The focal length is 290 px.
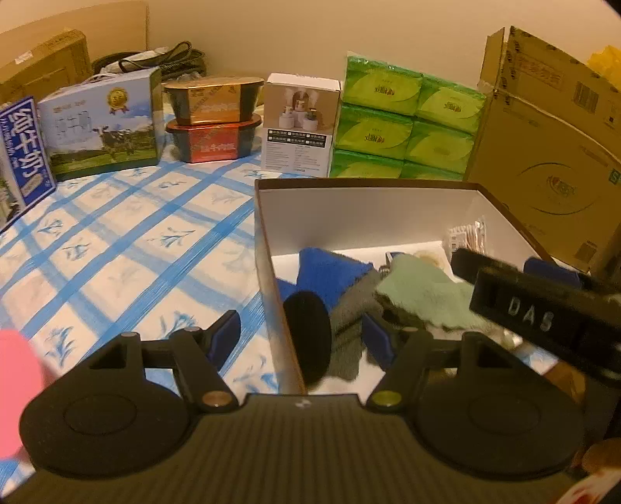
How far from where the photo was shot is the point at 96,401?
0.155 ft

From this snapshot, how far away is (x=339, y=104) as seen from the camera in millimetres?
450

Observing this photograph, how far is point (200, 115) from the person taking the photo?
50.7 centimetres

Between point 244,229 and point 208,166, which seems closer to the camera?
point 244,229

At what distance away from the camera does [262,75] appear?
1072 millimetres

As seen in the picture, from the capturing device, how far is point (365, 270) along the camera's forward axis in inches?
12.12

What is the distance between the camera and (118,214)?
415 mm

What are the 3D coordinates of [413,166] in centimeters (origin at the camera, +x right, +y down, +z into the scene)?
(20.5, -14.6, 49.5)

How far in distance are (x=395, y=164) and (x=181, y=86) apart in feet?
1.443

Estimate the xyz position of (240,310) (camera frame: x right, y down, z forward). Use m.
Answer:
(-0.070, 0.073, 0.314)

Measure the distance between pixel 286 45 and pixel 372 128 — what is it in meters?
0.797

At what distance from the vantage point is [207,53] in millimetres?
1080

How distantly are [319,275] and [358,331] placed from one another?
0.241ft

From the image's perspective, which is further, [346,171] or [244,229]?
[346,171]

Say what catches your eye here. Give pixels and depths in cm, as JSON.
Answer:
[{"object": "open brown box", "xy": [389, 186], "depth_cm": 34.7}, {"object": "blue-checked worktop", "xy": [128, 248], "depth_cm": 36.1}, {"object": "grey cloth", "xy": [354, 306], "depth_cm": 25.5}, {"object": "blue cloth", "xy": [330, 273], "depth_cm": 30.2}]

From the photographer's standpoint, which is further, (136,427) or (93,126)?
(93,126)

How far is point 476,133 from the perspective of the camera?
1.439 feet

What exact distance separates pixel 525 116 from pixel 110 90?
77.1 cm
